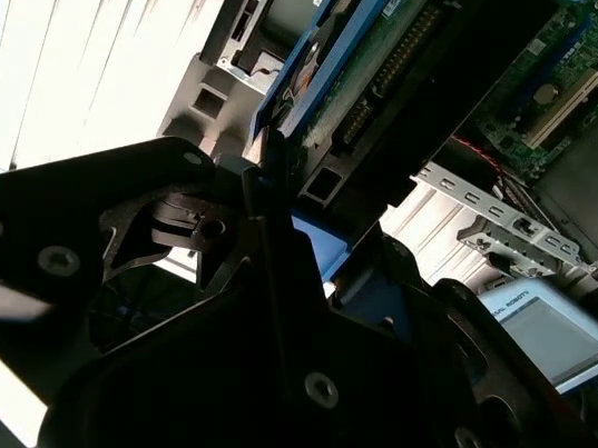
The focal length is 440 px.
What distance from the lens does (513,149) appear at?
461 mm

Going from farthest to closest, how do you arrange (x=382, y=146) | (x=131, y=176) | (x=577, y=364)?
1. (x=577, y=364)
2. (x=382, y=146)
3. (x=131, y=176)

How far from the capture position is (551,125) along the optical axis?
43.3cm

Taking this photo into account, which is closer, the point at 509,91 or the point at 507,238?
the point at 507,238

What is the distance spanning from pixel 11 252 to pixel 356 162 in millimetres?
83

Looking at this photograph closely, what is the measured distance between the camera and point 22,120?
18.41 inches

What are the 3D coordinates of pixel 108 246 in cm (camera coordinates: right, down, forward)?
(-3.9, 0.5, 8.9)

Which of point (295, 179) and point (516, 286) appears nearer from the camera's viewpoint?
point (295, 179)

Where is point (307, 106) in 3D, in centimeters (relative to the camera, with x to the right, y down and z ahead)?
(0.3, -3.9, 14.3)

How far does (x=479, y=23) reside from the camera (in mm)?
99

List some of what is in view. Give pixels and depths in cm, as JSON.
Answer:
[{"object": "disk", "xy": [365, 41], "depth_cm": 12.5}]

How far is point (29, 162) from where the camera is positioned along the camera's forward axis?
49.8cm

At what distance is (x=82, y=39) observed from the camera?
0.42 metres

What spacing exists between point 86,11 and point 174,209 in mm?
400

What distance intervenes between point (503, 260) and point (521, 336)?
25.1 centimetres

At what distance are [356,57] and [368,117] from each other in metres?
0.02

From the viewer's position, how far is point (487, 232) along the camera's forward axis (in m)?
0.38

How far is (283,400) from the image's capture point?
66 millimetres
